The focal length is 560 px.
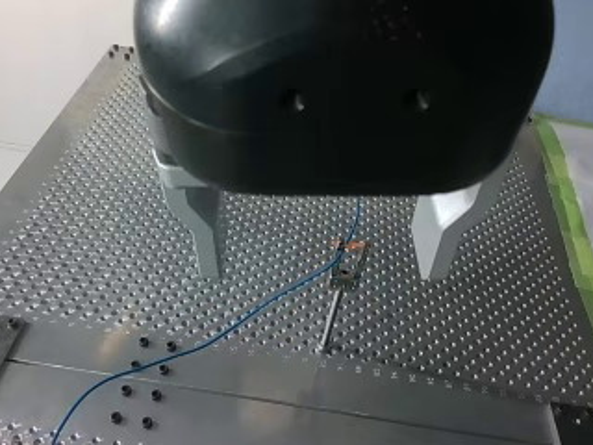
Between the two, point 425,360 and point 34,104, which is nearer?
point 425,360

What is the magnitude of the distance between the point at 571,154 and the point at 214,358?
0.758 m

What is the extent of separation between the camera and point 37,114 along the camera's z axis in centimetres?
178.4

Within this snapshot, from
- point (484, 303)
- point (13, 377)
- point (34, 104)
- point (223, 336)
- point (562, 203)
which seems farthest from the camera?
point (34, 104)

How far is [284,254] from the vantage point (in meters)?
0.737

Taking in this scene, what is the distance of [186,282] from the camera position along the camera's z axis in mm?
678

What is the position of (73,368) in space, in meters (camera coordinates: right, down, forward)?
(-0.231, 0.150, 0.573)

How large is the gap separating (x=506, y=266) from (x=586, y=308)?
10.9 cm

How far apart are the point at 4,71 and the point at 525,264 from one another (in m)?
1.582

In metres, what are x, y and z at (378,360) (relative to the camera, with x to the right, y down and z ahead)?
(0.093, 0.155, 0.632)

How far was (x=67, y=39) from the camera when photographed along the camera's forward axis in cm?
159.5

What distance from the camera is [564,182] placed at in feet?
3.107

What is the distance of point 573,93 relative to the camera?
3.712 ft

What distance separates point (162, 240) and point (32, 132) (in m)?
1.344

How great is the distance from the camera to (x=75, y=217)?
737mm

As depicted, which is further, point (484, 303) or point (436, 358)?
point (484, 303)

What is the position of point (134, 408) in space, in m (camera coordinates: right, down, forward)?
(-0.160, 0.184, 0.548)

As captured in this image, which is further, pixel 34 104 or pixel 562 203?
pixel 34 104

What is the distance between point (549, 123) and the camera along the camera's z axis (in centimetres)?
109.1

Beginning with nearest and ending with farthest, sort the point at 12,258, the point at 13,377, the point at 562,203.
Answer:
1. the point at 13,377
2. the point at 12,258
3. the point at 562,203

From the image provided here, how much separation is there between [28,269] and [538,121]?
92.3cm

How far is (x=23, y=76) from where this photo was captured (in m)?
1.696

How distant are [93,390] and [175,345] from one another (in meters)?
0.094
